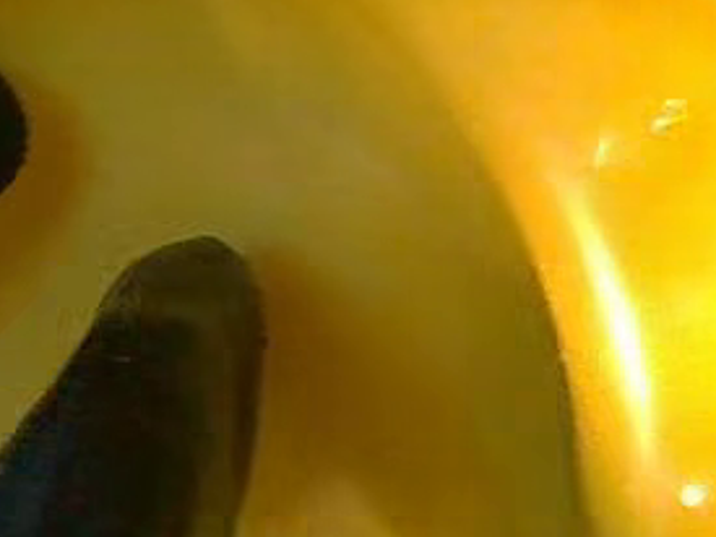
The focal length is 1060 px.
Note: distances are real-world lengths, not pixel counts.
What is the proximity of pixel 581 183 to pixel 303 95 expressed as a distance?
0.108ft

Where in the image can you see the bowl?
[516, 196]

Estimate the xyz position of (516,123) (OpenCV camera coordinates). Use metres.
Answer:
(0.011, -0.010, 0.073)

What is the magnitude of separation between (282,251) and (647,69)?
2.20 inches

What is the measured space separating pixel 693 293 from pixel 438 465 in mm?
46

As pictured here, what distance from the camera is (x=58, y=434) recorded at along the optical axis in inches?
2.67

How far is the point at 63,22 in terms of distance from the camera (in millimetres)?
104

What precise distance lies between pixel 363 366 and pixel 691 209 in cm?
5.1

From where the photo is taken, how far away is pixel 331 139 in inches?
3.91

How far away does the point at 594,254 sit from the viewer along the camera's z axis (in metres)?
0.07

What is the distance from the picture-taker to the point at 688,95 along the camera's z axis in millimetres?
63

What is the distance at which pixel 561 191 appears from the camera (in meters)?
0.07

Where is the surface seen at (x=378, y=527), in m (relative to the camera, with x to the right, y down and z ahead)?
(0.002, 0.028, 0.114)

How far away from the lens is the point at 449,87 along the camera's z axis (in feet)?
0.24

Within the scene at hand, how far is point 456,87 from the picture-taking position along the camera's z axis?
7.4 centimetres

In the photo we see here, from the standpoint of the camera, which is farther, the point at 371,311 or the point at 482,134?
the point at 371,311
